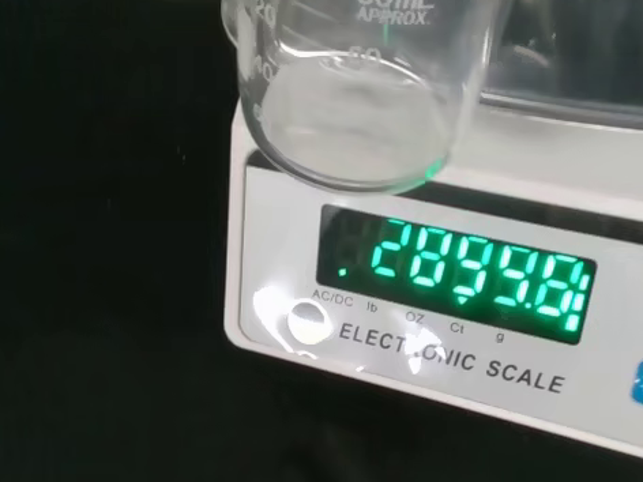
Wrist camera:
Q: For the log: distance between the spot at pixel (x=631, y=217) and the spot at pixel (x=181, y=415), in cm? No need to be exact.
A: 16 cm.
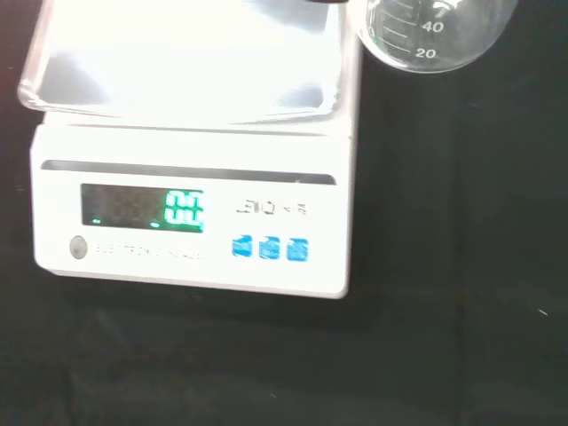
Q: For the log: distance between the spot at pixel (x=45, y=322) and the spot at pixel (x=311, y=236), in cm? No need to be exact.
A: 18 cm.
